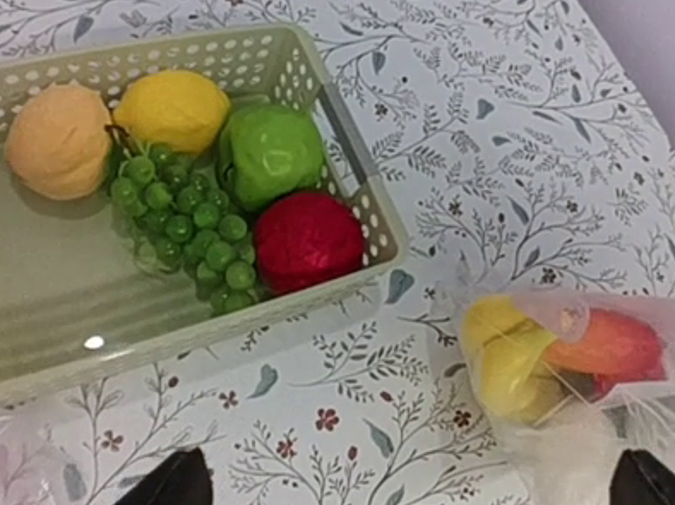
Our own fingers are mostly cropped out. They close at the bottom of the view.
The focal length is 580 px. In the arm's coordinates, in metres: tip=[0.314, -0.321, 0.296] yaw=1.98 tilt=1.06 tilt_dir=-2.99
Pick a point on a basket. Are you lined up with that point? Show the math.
Basket: at (40, 303)
Spot straight below the gripper: (218, 494)
Gap right in the picture ≈ -0.135 m
Gap up in the picture ≈ 0.103 m
Picture right, in the arm's axes = (cos(yaw), sin(yaw)) = (cos(1.98), sin(1.98)) = (-0.398, 0.917)
Picture up, in the arm's axes = (-sin(yaw), cos(yaw)) = (-0.917, -0.398)
Move = gap right · picture right + gap up · picture up = -0.135 · (-0.398, 0.917) + 0.103 · (-0.917, -0.398) = (-0.041, -0.165) m
New position = tip + move = (0.314, -0.321) + (-0.041, -0.165) = (0.273, -0.486) m
Distance to move = √((-0.041)² + (-0.165)²) = 0.170 m
Lined up (within 0.02 m)? 0.170 ≥ 0.02, so no
